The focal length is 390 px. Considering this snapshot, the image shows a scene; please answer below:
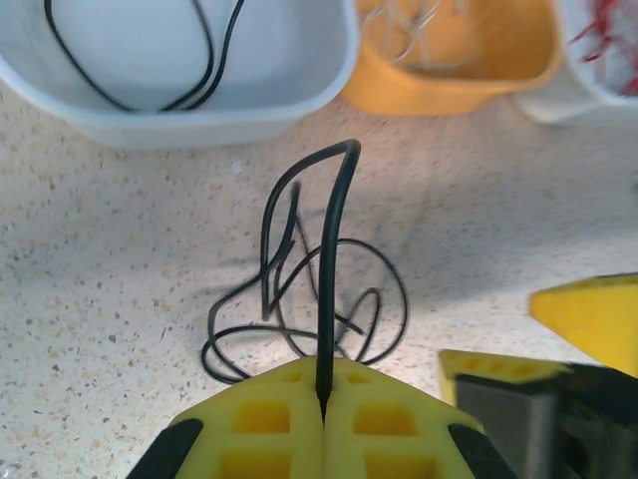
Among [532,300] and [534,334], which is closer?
[532,300]

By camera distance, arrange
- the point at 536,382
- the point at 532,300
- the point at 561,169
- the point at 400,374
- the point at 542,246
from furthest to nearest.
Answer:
the point at 561,169 > the point at 542,246 > the point at 400,374 > the point at 532,300 > the point at 536,382

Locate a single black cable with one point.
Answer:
(207,75)

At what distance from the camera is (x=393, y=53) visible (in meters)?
0.283

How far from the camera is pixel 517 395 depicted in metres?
0.123

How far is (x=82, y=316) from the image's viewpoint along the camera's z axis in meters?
0.197

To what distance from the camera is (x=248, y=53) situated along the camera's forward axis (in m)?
0.244

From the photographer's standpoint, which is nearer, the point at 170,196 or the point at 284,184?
the point at 170,196

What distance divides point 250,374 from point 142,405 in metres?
0.058

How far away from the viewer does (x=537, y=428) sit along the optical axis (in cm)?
11.9

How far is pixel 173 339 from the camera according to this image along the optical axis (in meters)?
0.210

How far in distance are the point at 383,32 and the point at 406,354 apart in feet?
0.753

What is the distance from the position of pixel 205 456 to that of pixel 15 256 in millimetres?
194

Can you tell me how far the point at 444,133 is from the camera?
294 mm

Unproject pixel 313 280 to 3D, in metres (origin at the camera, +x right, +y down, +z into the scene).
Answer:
(-0.003, 0.026, 0.242)

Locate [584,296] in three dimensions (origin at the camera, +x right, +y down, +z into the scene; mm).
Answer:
(139, 30, 200)

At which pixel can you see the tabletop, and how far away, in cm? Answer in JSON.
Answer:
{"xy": [101, 250], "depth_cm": 20.5}

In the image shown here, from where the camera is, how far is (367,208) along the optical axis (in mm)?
262

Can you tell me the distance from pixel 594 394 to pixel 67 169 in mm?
249
